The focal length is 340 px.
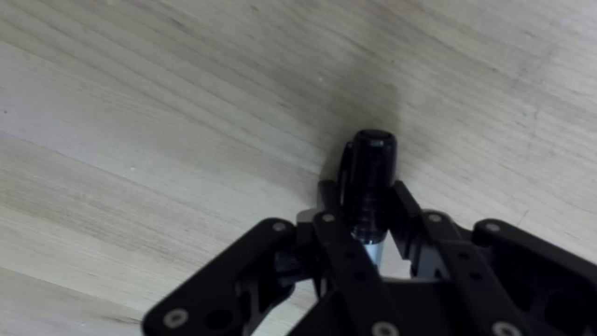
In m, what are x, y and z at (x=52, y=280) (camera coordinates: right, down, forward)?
(-0.143, 0.064, 0.197)

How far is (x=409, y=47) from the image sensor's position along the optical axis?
145 millimetres

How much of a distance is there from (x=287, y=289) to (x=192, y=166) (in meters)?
0.080

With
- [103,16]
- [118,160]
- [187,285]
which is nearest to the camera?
[187,285]

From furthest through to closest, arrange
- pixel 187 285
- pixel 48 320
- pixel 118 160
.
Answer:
pixel 48 320 → pixel 118 160 → pixel 187 285

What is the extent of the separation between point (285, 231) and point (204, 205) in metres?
0.075

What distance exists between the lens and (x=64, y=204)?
177 mm

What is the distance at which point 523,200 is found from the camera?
0.175 m

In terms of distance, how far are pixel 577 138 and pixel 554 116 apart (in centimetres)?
1.7

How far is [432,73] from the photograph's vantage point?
15.0 centimetres

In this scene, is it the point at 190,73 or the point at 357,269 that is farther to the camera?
the point at 190,73

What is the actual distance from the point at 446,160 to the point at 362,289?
10.6 centimetres

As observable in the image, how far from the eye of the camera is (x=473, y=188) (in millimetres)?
172

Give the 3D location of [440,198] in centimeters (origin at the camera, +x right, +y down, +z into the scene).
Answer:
(7.2, 1.5, 17.5)

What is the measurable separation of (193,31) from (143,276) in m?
0.138

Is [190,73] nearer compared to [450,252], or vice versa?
[450,252]

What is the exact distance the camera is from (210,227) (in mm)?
182

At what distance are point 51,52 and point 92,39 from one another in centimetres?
1.9

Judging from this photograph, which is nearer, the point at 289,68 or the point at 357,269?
the point at 357,269

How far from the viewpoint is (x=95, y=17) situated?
0.463 feet

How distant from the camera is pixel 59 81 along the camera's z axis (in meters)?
0.152

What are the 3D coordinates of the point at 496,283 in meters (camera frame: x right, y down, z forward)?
(0.049, 0.029, 0.086)

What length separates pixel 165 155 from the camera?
0.166 meters
